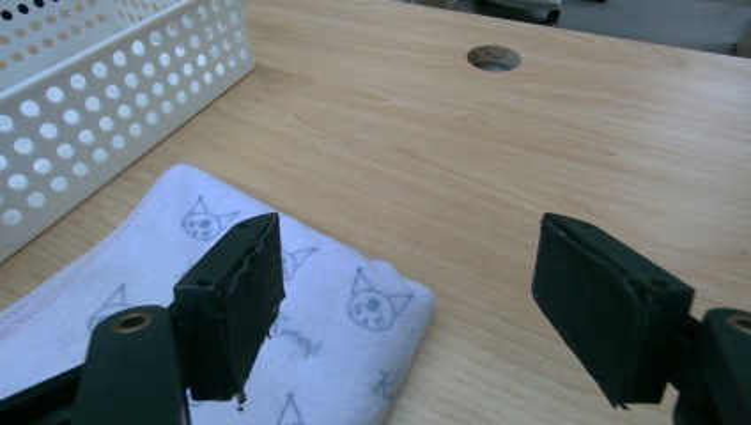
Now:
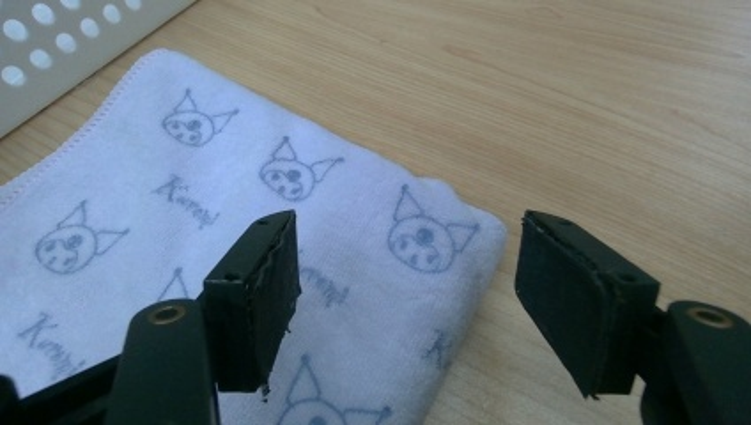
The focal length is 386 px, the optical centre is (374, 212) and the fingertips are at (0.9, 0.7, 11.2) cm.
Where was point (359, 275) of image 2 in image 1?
[327, 334]
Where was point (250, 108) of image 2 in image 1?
[247, 210]
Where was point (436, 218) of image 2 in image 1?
[381, 291]
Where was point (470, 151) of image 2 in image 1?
[414, 233]
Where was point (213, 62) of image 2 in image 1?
[215, 165]
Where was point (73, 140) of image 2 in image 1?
[113, 237]
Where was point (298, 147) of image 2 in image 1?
[284, 239]
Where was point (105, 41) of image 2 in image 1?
[129, 150]
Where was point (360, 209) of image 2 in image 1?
[328, 287]
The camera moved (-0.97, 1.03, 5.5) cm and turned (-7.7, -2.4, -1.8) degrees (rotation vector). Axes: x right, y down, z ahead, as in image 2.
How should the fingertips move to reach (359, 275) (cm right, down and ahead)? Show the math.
In image 1: (327, 334)
Lens distortion: small
Without the rotation = (327, 334) rotated by (7.7, 2.4, 1.8) degrees = (342, 277)
Parallax in x = 342 - 359 = -17 px
Pixels from centre = 342 - 374 = -32 px
Depth = (focal length * move right - pixels from centre * move ahead) / parallax = (386 * (-0.97) - (-32) * 5.5) / (-17) = (-374.42 - (-176)) / (-17) = -198.42 / (-17) = 11.7 cm
Right of the camera = (x - centre x) * depth / focal length = (359 - 374) * 11.7 / 386 = -0.5 cm
Down from the camera = (y - centre y) * depth / focal length = (275 - 212) * 11.7 / 386 = 1.9 cm
Offset = (right, down, depth) - fingertips = (-0.5, 1.9, 11.7) - (0.9, 0.7, 11.2) = (-1.4, 1.2, 0.5) cm
Would the fingertips close on that exact spot? maybe
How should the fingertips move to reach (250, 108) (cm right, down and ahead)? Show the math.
In image 1: (247, 210)
Lens distortion: small
Without the rotation = (247, 210) rotated by (7.7, 2.4, 1.8) degrees = (264, 154)
Parallax in y = 154 - 108 = 46 px
Pixels from centre = 154 - 212 = -58 px
Depth = (focal length * move down - pixels from centre * move ahead) / parallax = (386 * 1.03 - (-58) * 5.5) / 46 = (397.58 - (-319)) / 46 = 716.58 / 46 = 15.6 cm
Right of the camera = (x - centre x) * depth / focal length = (250 - 374) * 15.6 / 386 = -5.0 cm
Down from the camera = (y - centre y) * depth / focal length = (108 - 212) * 15.6 / 386 = -4.2 cm
Offset = (right, down, depth) - fingertips = (-5.0, -4.2, 15.6) - (0.9, 0.7, 11.2) = (-5.9, -4.9, 4.4) cm
Would the fingertips close on that exact spot? no
